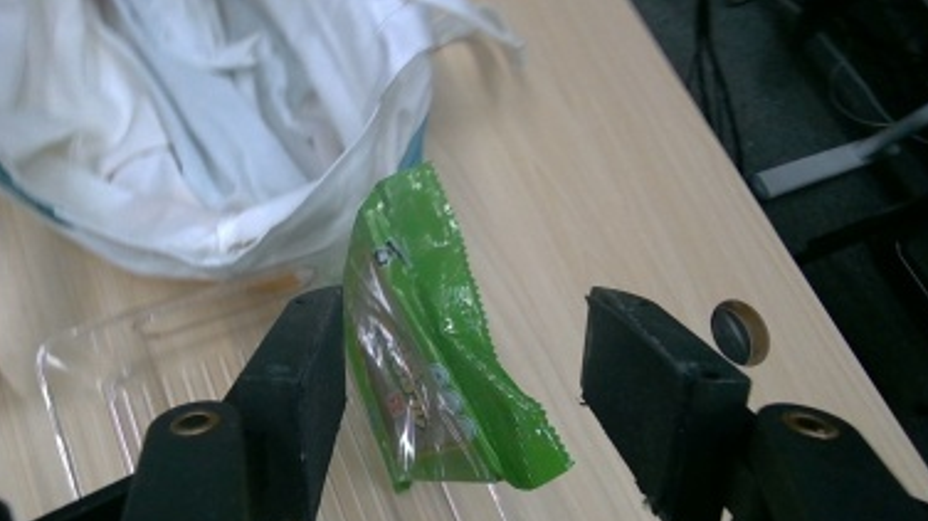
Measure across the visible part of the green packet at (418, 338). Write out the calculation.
Actual span: about 10.1 cm
Opposite edges: (360, 213), (485, 479)
Span in the image = sqrt((485 - 360)^2 + (479 - 213)^2) = 294 px
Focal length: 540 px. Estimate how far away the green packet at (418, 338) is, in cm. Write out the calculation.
Depth = focal length * actual span / span in the image = 540 * 10.1 / 294 = 18.6 cm
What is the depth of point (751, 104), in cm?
141.8
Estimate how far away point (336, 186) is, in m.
0.235
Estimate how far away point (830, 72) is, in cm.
152.6
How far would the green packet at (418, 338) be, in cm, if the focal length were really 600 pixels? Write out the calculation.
Depth = focal length * actual span / span in the image = 600 * 10.1 / 294 = 20.6 cm
